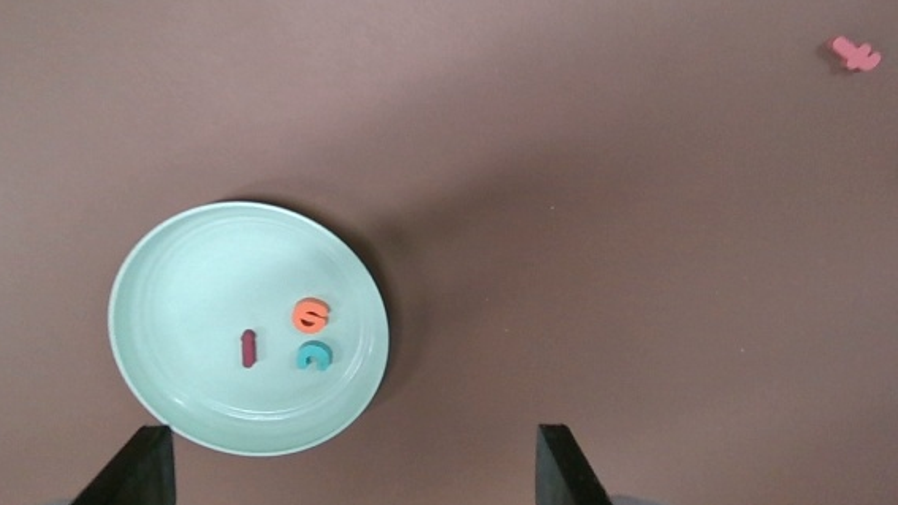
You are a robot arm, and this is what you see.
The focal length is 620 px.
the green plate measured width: 0.196 m
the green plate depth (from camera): 0.438 m
